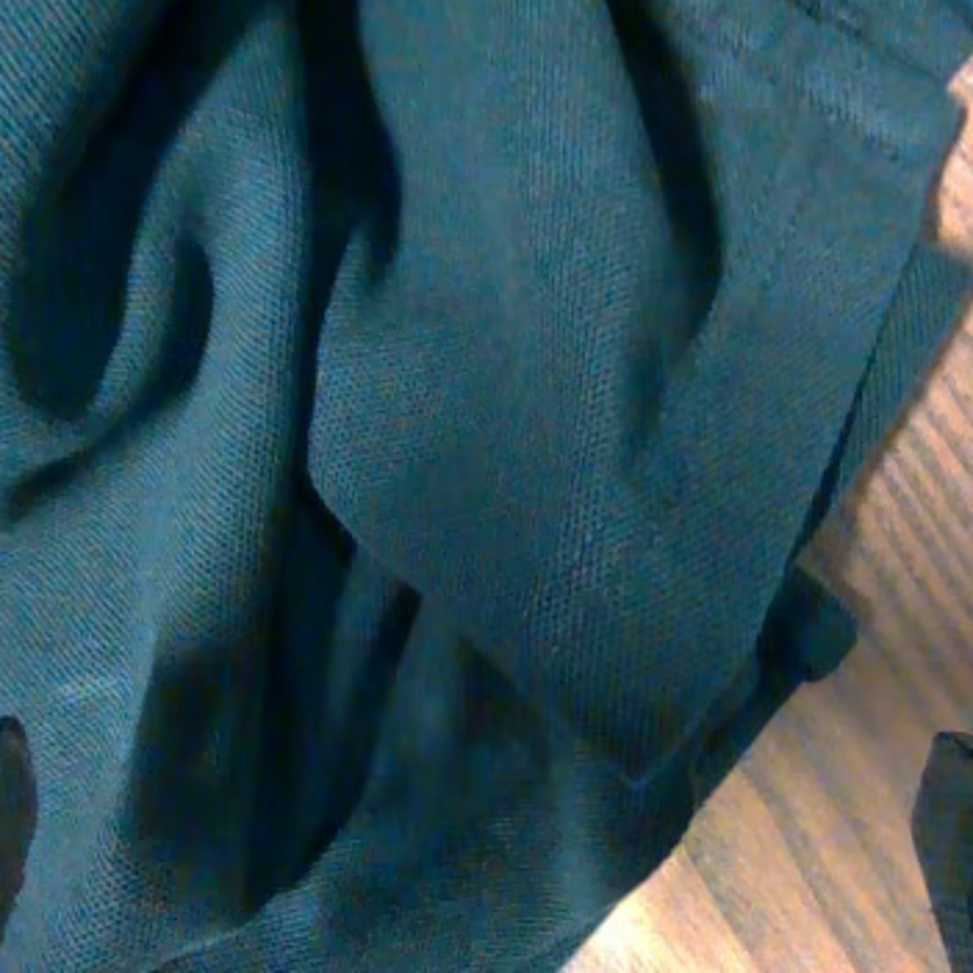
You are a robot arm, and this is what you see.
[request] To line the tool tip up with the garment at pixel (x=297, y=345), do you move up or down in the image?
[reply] Needs to go up.
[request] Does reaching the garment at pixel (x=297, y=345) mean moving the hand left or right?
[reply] That's left.
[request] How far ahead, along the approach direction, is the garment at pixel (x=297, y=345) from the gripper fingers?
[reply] The garment at pixel (x=297, y=345) is 3.5 centimetres ahead.
